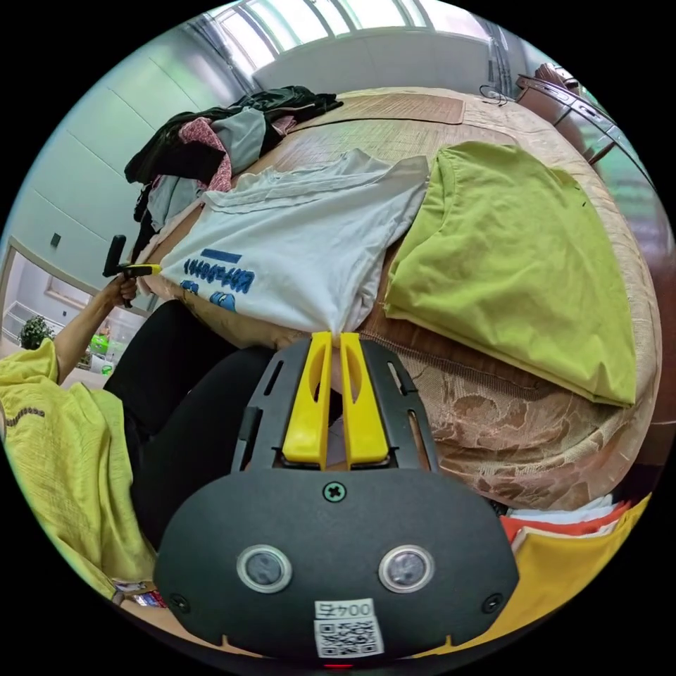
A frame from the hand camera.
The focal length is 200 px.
(1) Can you tell how far pixel [465, 477] is from the camera?
Options: 379 mm | 179 mm
Solution: 179 mm
(2) Which is farther away in this picture, pixel [352, 510] or pixel [285, 383]?
Options: pixel [285, 383] | pixel [352, 510]
Solution: pixel [285, 383]
(3) pixel [194, 190] vs pixel [383, 314], which is further away
Options: pixel [383, 314] | pixel [194, 190]
Solution: pixel [194, 190]
(4) Please determine how far apart pixel [194, 190] and pixel [285, 383] are.
Options: 975 mm | 1721 mm
Solution: 975 mm
(5) Of pixel [285, 267] and pixel [364, 256], which lies nearer to the camera?
Options: pixel [285, 267] | pixel [364, 256]
Solution: pixel [364, 256]
(6) what is distance between pixel [352, 510] and pixel [364, 256]
Options: 425 mm | 770 mm | 234 mm | 1397 mm
Solution: 234 mm
